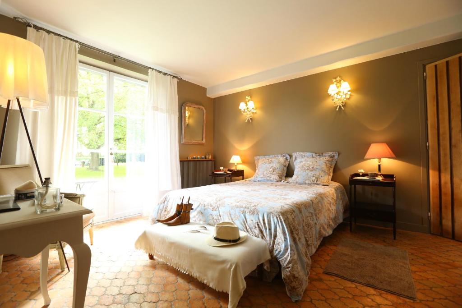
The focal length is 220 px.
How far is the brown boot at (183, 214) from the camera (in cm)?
219.3
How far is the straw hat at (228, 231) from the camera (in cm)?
169.6
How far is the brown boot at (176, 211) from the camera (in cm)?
224.0
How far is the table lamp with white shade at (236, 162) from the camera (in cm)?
456.2
